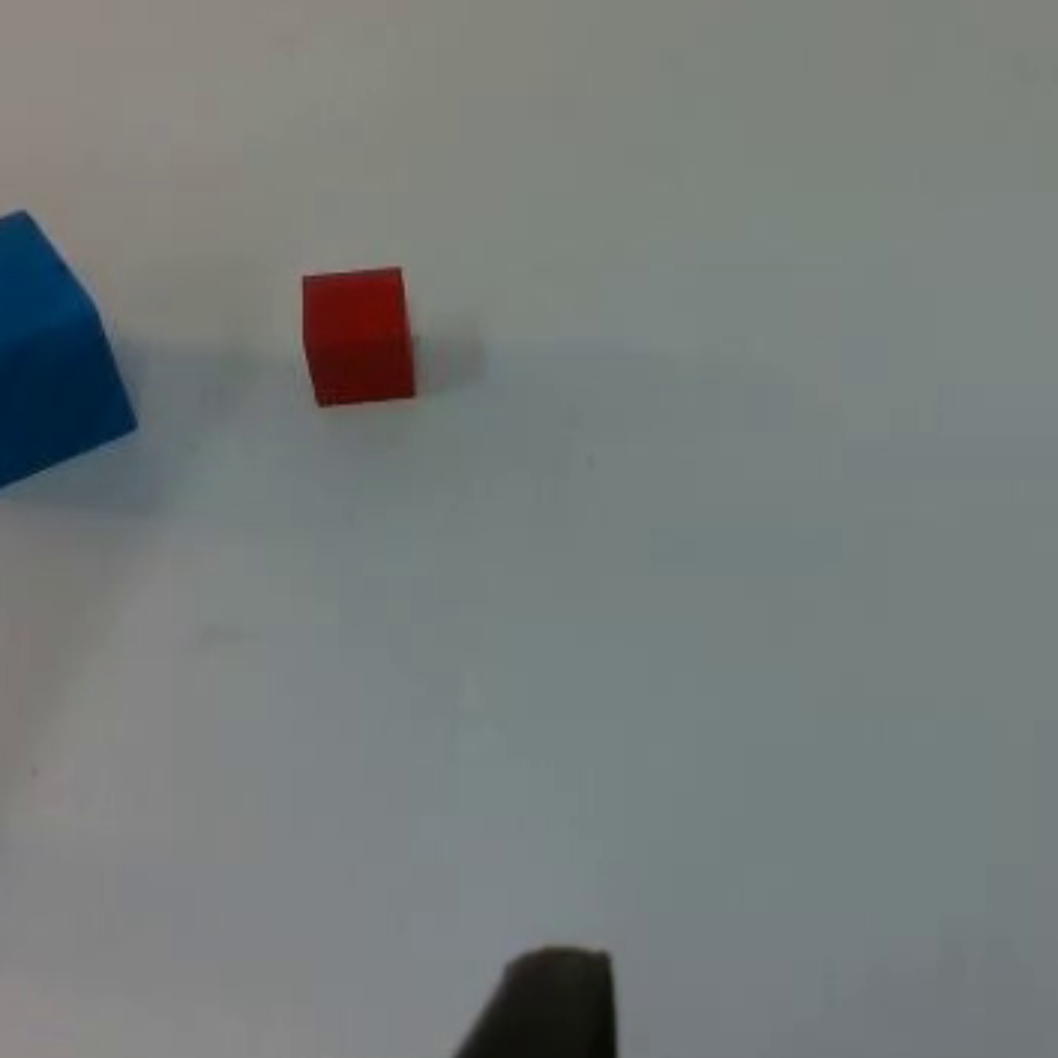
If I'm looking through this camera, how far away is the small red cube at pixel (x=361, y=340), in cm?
53.1 centimetres
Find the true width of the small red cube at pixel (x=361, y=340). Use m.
0.031 metres
